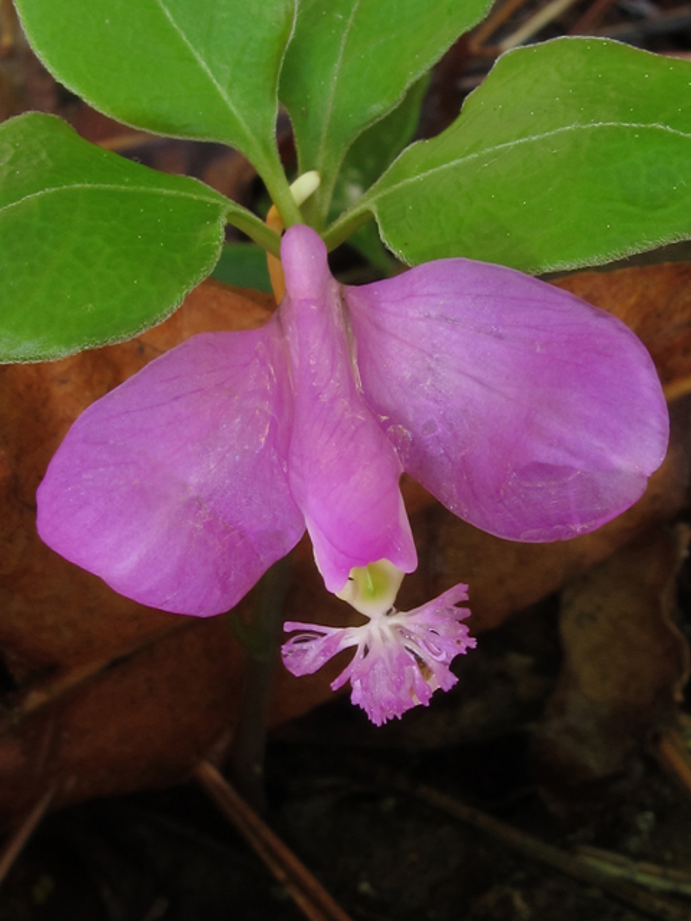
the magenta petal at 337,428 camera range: 5.6 centimeters
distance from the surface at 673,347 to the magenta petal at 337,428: 2.6 centimeters
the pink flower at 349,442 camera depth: 5.6 centimeters
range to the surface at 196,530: 5.6 centimeters
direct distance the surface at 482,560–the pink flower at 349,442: 2.4 centimeters
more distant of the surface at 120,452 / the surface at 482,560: the surface at 482,560
